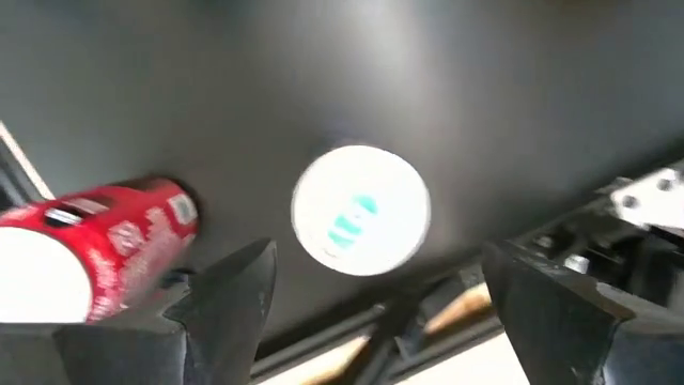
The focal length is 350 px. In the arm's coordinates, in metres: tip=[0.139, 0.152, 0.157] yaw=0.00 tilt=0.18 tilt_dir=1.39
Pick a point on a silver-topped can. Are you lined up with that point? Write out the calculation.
Silver-topped can: pixel (361, 210)
Going straight down, the gripper lands at: (362, 202)
Error right in the image ~ -0.001 m
Error up in the image ~ -0.004 m
Image right, in the arm's axes = (cos(yaw), sin(yaw)) = (cos(0.00), sin(0.00)) = (1.000, 0.000)
Image up, in the arm's axes = (-sin(yaw), cos(yaw)) = (0.000, 1.000)
Move = error right * image right + error up * image up = -0.001 * (1.000, 0.000) + (-0.004) * (0.000, 1.000) = (-0.001, -0.004) m
New position = tip + move = (0.139, 0.152) + (-0.001, -0.004) = (0.138, 0.148) m
Length of the move = sqrt((-0.001)**2 + (-0.004)**2) = 0.004 m
Lined up (within 0.02 m)? 0.004 < 0.02, so yes
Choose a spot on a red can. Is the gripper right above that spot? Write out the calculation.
Red can: pixel (102, 241)
Going straight down, the gripper lands at: (362, 202)
Error right in the image ~ -0.126 m
Error up in the image ~ -0.015 m
Image right, in the arm's axes = (cos(yaw), sin(yaw)) = (cos(0.00), sin(0.00)) = (1.000, 0.000)
Image up, in the arm's axes = (-sin(yaw), cos(yaw)) = (0.000, 1.000)
Move = error right * image right + error up * image up = -0.126 * (1.000, 0.000) + (-0.015) * (0.000, 1.000) = (-0.126, -0.015) m
New position = tip + move = (0.139, 0.152) + (-0.126, -0.015) = (0.013, 0.137) m
Length of the move = sqrt((-0.126)**2 + (-0.015)**2) = 0.127 m
Lined up (within 0.02 m)? 0.127 >= 0.02, so no
